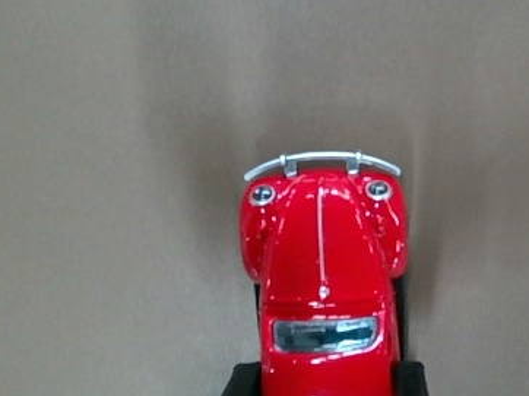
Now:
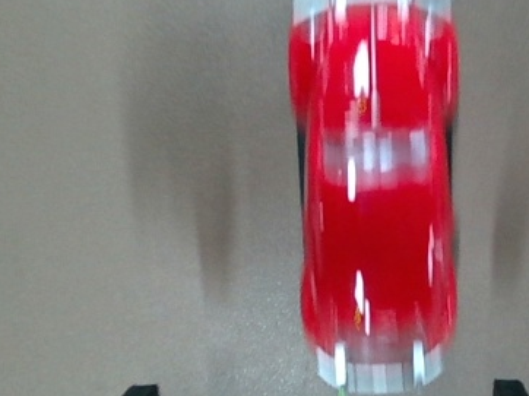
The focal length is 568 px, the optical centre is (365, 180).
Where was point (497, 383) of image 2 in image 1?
on the gripper
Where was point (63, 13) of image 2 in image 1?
[24, 323]
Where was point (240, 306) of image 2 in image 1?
out of view
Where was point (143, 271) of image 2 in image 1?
out of view
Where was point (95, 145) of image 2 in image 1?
out of view
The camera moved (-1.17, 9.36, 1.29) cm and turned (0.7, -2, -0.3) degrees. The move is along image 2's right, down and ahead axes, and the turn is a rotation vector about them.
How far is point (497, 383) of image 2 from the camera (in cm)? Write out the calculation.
Match in image 1: it moves with the camera, so can't triangulate
Depth ≈ 14.5 cm
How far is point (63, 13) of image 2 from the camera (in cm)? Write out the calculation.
Match in image 1: (24, 323)
Lens distortion: small
Without the rotation = (24, 323) rotated by (-0.7, 2, 0.3) degrees = (49, 326)
Disparity in y = 326 − 13 = 313 px
Pixels from centre = 326 − 180 = 146 px
Depth = (focal length × move down − pixels from centre × move ahead) / disparity = (568 × 9.36 − 146 × 1.29) / 313 = (5316.48 − 188.34) / 313 = 5128.14 / 313 = 16.4 cm
